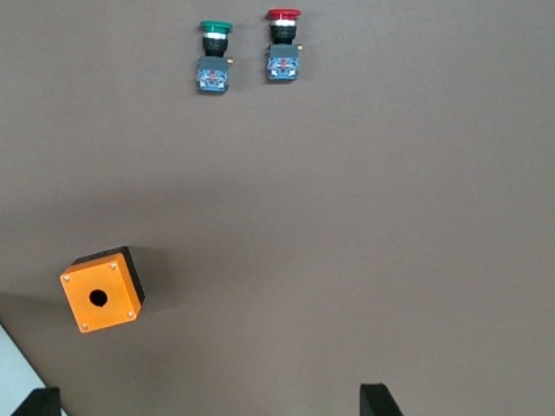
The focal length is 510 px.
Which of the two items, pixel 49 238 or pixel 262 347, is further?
pixel 262 347

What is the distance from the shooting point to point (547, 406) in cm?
74.1

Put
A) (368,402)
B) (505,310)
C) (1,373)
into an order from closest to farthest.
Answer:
(368,402) → (1,373) → (505,310)

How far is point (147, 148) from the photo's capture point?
0.617 m

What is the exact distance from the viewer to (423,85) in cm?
62.3

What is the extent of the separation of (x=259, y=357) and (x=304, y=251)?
16.3 centimetres

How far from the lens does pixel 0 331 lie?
2.103 feet

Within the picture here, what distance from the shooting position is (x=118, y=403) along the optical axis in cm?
69.5

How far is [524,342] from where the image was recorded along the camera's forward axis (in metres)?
0.714

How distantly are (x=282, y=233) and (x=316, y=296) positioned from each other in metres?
0.099

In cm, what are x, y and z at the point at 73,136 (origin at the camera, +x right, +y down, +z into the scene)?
(-25.1, -8.8, 60.7)

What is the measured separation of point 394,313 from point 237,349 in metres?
0.218

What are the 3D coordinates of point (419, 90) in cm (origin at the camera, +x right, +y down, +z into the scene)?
(17.1, -14.2, 62.4)

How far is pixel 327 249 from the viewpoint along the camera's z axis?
0.663 metres

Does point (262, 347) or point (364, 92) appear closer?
point (364, 92)

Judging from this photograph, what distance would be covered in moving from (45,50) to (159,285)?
323 mm

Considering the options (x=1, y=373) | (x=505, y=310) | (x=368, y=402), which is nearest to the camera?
(x=368, y=402)

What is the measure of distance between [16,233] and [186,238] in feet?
0.720

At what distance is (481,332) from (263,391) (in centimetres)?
30.9

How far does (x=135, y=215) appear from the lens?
0.635m

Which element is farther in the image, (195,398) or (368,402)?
(195,398)

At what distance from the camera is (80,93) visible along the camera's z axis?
23.49 inches

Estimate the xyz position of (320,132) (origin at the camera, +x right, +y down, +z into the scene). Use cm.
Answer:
(5.1, -9.2, 62.8)
